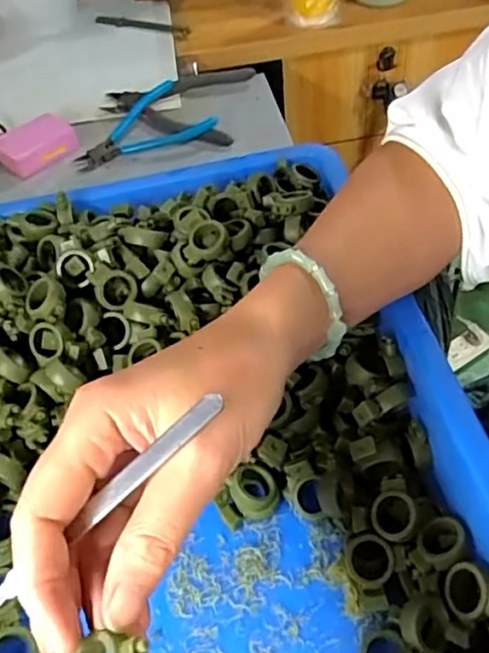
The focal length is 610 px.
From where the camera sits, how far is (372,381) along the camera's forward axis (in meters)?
0.360

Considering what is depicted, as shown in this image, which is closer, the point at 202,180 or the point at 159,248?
the point at 159,248

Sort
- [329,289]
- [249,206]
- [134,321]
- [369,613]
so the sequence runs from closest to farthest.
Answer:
[329,289] < [369,613] < [134,321] < [249,206]

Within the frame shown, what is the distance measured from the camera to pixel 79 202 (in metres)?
0.477

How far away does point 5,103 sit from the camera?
30.90 inches

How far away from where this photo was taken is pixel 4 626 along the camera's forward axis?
0.340 meters

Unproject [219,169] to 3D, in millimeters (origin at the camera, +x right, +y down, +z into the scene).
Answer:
(-20, -126, 486)

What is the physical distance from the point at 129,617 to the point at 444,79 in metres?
0.339

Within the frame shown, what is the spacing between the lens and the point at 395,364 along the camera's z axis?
372 millimetres

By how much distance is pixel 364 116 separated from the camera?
2.971 ft

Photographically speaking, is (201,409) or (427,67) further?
(427,67)

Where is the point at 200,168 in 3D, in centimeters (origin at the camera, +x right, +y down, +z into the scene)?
(-3.5, -12.6, 48.5)

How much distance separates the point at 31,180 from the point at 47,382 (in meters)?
0.336

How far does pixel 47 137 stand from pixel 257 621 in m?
0.524

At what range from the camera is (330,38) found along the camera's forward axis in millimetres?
802

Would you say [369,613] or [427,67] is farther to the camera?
[427,67]

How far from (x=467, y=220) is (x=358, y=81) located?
572 millimetres

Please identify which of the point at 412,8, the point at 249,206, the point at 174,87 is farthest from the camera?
the point at 412,8

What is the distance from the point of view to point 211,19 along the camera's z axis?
0.833 m

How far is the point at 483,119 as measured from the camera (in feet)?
1.010

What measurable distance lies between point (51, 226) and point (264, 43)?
18.90 inches

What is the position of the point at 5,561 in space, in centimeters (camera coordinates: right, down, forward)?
(-13.9, 13.6, 36.7)

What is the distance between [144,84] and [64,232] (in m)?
0.426
